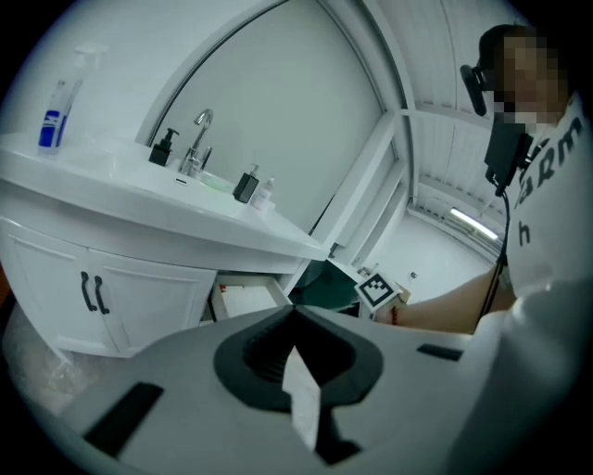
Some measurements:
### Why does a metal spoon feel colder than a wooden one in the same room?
Metal conducts heat away from your hand faster than wood does.

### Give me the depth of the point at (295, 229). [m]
about 0.589 m

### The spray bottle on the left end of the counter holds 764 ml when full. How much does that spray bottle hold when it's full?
The spray bottle holds 764 ml when full.

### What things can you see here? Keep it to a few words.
Sink, faucet, mirror, bottles, cabinet, drawer, person, black-and-white marker

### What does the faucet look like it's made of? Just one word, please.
Metal

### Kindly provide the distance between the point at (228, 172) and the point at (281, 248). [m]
about 0.707 m

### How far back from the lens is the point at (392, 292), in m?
about 0.220 m

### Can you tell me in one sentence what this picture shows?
It is a wide fisheye view of a bathroom-style white vanity with a sink and mirror, with a person on the right and grey and black equipment in the foreground.

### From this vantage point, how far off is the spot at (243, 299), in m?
about 0.449 m

